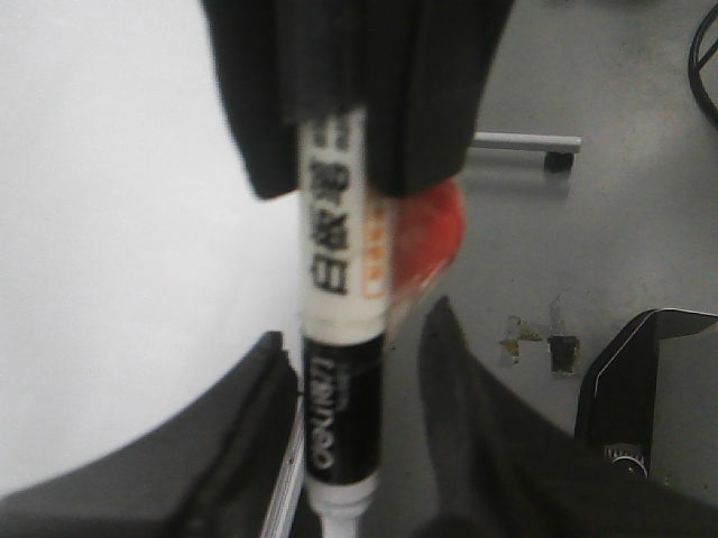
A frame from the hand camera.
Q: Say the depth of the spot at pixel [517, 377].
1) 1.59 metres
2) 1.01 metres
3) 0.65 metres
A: 2
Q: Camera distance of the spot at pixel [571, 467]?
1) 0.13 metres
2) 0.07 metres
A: 2
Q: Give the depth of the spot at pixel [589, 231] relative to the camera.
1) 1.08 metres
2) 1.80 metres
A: 1
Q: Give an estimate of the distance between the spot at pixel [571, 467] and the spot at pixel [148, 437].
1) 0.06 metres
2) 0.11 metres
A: 1
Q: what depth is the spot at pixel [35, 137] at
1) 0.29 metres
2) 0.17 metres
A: 1
